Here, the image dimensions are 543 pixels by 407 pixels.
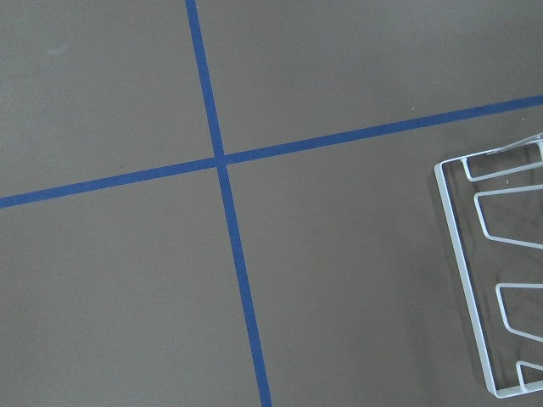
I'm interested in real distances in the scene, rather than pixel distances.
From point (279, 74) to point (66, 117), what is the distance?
8.66 inches

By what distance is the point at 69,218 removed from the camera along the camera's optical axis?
1.285ft

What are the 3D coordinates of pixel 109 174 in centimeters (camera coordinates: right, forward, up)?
(-16.2, 39.4, 3.1)

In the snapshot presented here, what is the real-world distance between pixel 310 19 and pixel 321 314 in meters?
0.30

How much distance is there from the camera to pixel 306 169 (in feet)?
1.30

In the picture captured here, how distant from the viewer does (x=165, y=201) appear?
39.3 cm

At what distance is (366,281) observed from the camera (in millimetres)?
387

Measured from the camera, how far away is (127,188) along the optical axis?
39.4cm

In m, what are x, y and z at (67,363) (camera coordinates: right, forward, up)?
(-0.199, 0.382, -0.154)

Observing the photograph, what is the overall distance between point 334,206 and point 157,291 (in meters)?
0.19

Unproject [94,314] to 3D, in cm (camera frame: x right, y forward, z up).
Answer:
(-17.3, 38.5, -10.7)

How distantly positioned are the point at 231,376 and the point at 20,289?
224 millimetres

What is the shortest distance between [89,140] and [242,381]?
11.12 inches

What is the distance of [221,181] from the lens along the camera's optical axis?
1.294ft

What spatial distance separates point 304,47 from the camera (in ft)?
1.32

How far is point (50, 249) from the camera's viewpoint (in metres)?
0.39

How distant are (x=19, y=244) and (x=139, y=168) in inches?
5.52

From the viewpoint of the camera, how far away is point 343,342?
38.3 cm
